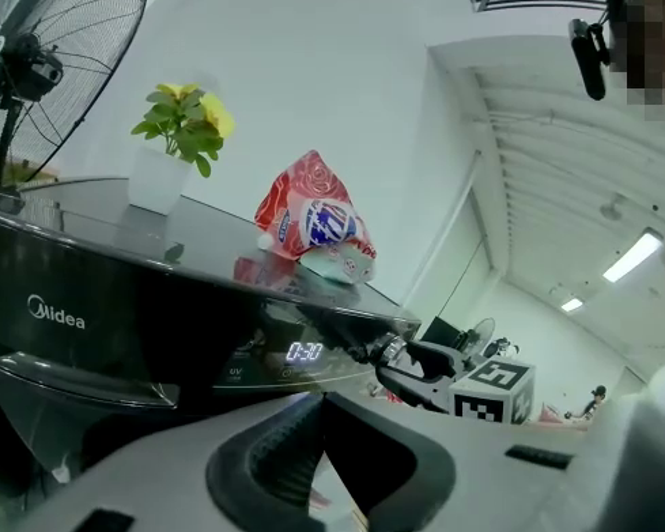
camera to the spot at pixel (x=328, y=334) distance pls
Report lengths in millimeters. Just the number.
198
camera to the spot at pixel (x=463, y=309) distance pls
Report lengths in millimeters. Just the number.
3777
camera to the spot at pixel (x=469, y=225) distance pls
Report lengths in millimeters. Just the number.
2480
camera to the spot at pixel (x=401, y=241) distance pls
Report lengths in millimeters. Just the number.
1510
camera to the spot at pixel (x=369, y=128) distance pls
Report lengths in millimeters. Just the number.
991
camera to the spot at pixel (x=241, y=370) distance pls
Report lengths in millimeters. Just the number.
148
